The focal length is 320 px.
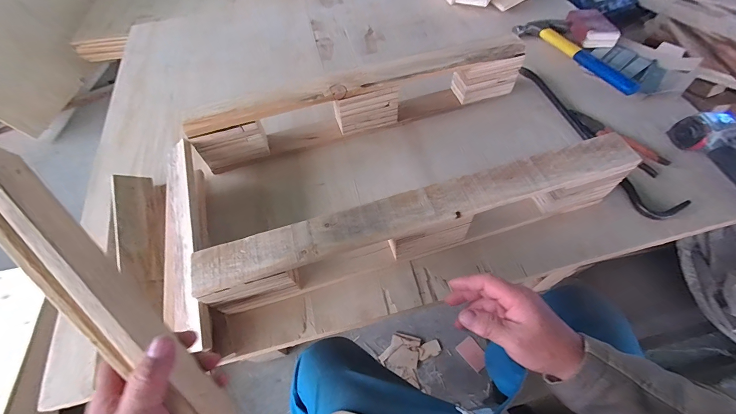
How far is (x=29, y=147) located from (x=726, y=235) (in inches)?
111.71

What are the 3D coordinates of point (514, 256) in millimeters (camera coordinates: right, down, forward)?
(241, 81, 526)

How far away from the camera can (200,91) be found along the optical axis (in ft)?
2.582

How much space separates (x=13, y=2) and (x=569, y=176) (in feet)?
9.023

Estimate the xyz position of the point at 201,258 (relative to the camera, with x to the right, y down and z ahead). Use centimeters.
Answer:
(-21.8, 6.7, 42.1)

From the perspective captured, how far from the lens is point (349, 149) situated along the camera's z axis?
661 millimetres

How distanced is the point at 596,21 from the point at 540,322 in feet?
2.612

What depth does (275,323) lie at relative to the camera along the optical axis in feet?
1.625

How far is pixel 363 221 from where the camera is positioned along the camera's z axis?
0.441 meters

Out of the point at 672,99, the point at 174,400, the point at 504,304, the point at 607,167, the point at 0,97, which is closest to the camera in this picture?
the point at 174,400

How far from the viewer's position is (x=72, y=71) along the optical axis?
191.6 centimetres

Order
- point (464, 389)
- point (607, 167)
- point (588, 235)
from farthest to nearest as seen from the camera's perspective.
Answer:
point (464, 389)
point (588, 235)
point (607, 167)

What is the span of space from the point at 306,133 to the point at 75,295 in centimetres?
48.5

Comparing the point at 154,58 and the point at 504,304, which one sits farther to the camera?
the point at 154,58

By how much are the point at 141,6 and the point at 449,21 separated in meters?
2.086

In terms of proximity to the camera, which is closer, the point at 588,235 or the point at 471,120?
the point at 588,235

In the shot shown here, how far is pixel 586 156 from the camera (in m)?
0.485

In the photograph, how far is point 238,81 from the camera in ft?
2.660

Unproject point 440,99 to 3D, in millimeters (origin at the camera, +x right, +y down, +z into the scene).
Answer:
(164, -241, 721)

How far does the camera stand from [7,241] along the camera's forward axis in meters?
0.275

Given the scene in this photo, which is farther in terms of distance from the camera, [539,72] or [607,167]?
[539,72]

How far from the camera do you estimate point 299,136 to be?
2.222 feet

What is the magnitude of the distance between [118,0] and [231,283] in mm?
2535
